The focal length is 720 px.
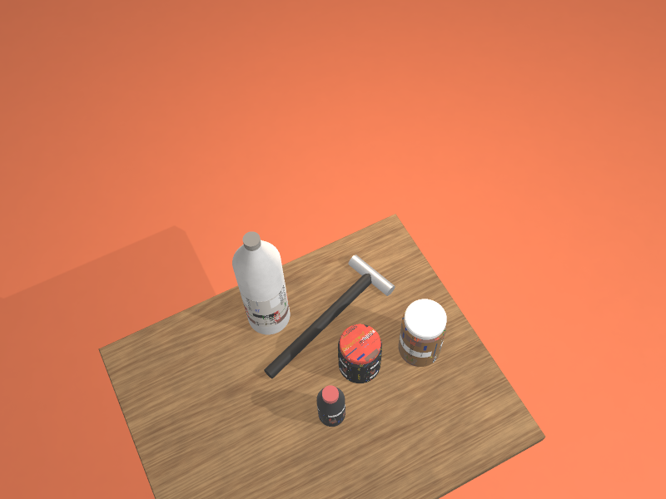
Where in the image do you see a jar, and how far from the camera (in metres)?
(360,353), 1.343 metres

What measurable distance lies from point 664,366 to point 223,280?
1.39 meters

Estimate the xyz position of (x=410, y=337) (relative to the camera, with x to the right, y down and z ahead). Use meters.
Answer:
(0.144, 0.163, 1.340)

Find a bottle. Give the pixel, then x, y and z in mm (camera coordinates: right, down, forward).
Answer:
(261, 284), at (-128, 63, 1298)

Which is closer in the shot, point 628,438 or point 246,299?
point 246,299

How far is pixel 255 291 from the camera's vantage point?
1.32 m

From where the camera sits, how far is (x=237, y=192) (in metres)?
2.52

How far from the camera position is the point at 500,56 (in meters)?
2.82

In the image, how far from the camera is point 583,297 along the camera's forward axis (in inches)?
90.27

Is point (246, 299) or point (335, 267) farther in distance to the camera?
point (335, 267)

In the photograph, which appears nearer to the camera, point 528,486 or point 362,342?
point 362,342

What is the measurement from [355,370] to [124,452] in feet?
3.35

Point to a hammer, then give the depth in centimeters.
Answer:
(332, 313), 148.3 centimeters

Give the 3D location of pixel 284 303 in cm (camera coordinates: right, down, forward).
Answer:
(-9.6, 10.5, 141.9)

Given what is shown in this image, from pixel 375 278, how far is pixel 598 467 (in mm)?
996

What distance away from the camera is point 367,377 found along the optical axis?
1.40 metres

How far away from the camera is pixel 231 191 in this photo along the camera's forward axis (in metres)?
2.53

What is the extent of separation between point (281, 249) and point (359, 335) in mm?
1077

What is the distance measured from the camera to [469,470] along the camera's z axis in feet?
4.41

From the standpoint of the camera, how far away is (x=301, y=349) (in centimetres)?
145.5
